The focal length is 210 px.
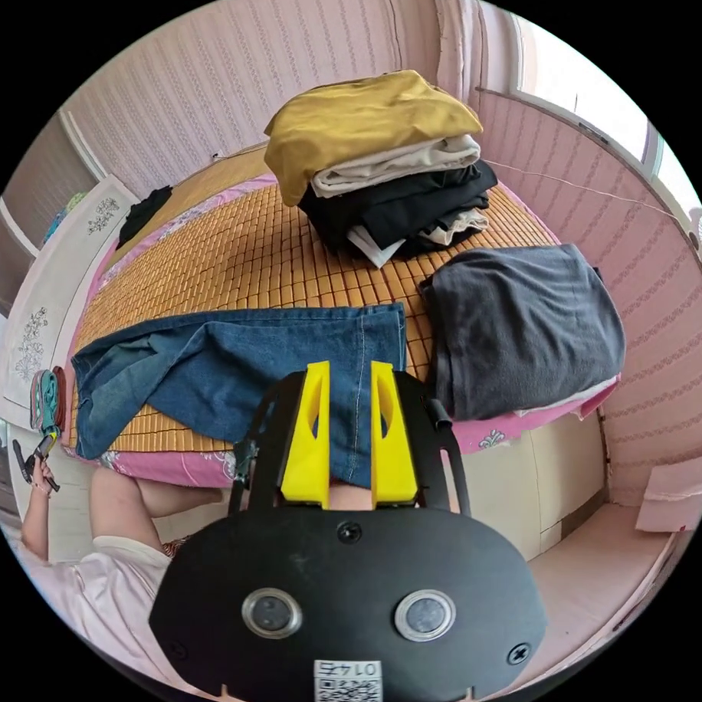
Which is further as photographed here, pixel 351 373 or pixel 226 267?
pixel 226 267

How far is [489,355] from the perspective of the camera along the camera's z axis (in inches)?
8.94

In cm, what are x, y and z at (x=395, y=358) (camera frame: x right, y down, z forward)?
(6.1, 1.0, 29.2)

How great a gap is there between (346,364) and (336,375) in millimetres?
23

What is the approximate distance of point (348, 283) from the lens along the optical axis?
365 mm

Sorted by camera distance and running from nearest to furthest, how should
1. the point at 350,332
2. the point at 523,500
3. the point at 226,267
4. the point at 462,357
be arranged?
the point at 462,357 → the point at 350,332 → the point at 226,267 → the point at 523,500

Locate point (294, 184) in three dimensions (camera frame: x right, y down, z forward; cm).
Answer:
(-7.1, -21.2, 22.1)

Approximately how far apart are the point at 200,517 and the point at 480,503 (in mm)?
1230

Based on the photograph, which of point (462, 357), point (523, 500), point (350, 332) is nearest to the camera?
point (462, 357)

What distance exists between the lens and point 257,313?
1.146 ft

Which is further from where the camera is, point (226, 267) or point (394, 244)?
point (226, 267)

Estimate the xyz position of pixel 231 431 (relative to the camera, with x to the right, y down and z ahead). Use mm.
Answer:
(-181, 119, 282)

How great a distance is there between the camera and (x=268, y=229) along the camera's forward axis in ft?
1.57

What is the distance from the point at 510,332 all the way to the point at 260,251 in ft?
1.66

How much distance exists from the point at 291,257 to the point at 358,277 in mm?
163

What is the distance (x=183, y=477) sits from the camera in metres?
0.29

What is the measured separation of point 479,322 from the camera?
24.0 centimetres

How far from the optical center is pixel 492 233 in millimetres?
392

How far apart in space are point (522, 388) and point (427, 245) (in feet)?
0.91

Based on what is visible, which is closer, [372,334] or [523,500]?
[372,334]

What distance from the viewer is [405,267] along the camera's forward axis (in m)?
0.36

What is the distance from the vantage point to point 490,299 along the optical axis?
23.3cm

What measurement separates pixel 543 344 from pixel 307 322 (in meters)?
0.33
